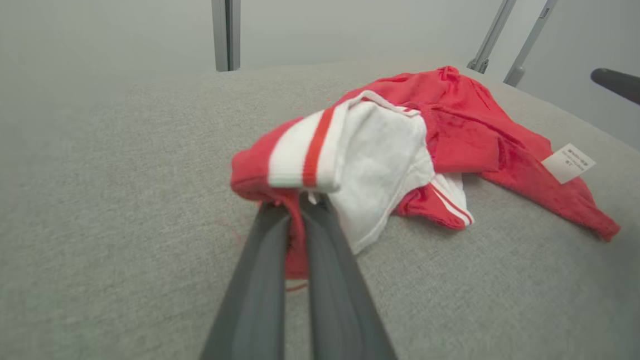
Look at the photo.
<question>Teleop here, how wide is the white label so I can set the jaws? Reply in plain English.</question>
<answer>Just about 1.2 inches.</answer>
<question>Could you estimate how far the white label is from the camera? Reply in plain English.</question>
<answer>9.0 inches or so.</answer>
